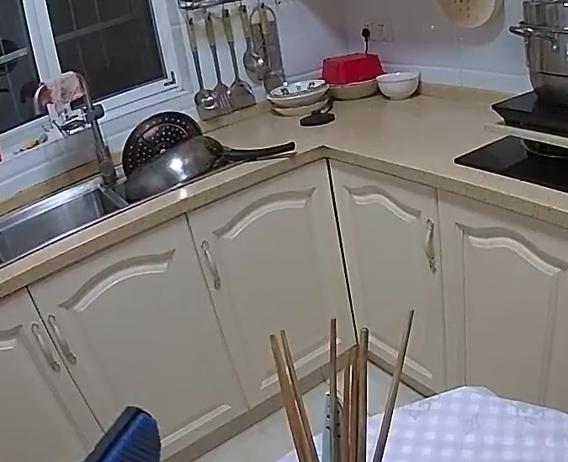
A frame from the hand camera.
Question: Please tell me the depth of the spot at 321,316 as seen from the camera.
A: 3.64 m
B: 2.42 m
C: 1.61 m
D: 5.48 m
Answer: C

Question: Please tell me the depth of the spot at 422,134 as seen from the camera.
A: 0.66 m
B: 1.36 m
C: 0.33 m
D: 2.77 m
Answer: B

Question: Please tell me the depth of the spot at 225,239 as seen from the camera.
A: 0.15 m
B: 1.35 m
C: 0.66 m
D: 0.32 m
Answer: B

